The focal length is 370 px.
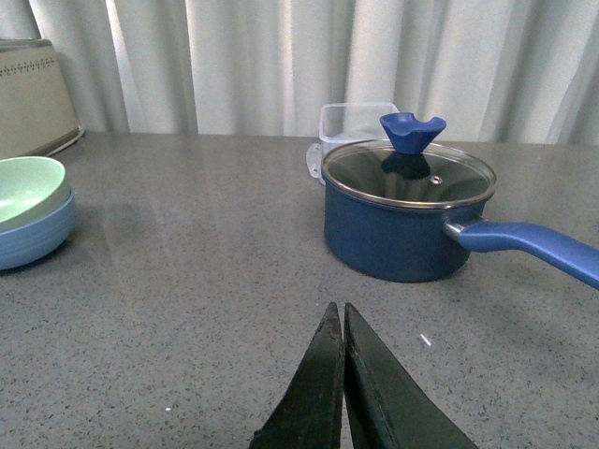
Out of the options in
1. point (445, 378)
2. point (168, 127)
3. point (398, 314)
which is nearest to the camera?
point (445, 378)

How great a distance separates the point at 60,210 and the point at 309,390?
1.292 ft

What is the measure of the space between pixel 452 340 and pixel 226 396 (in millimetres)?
179

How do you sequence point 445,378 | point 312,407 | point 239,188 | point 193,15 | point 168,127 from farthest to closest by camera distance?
point 168,127 → point 193,15 → point 239,188 → point 445,378 → point 312,407

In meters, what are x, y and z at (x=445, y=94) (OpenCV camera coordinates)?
(0.275, -0.253, 0.698)

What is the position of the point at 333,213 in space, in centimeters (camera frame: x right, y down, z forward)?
(3.3, -1.5, 37.1)

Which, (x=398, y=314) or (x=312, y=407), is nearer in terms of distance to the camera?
(x=312, y=407)

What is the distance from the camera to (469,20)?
24.81 inches

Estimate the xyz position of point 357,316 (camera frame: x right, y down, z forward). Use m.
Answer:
(0.014, 0.022, 0.094)

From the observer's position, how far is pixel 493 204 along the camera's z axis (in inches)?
19.83

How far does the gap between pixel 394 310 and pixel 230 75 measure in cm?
57.5

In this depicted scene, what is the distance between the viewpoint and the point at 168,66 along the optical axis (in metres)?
0.732

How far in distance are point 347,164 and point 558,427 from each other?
0.269 meters

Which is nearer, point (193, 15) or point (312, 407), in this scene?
point (312, 407)

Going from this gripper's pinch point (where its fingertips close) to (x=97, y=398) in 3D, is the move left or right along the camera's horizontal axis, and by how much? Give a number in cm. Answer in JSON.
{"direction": "left", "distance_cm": 14.7}

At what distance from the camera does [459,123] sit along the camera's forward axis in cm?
72.8

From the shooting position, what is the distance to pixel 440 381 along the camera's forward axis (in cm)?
26.4

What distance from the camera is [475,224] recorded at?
0.988 feet

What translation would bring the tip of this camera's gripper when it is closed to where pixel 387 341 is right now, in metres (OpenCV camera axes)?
(0.061, 0.067, 0.196)

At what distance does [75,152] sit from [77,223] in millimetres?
313

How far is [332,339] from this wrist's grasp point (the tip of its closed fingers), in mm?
18

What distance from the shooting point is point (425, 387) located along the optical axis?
0.259 meters

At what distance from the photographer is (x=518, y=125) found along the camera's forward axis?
74.5 cm

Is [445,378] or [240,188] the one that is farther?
[240,188]

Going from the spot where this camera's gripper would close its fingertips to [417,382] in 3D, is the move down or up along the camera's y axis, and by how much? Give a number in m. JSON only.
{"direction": "down", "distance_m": 0.087}

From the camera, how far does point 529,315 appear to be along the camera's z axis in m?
0.319

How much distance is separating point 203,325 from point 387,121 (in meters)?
0.254
